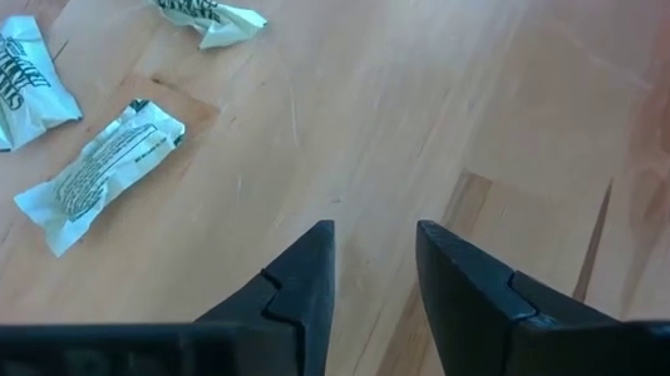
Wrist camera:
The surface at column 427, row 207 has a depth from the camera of 131 mm.
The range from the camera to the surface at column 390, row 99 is 142 mm.
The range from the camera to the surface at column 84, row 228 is 135 mm.
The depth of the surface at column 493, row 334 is 66 mm.
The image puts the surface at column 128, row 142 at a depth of 141 mm.
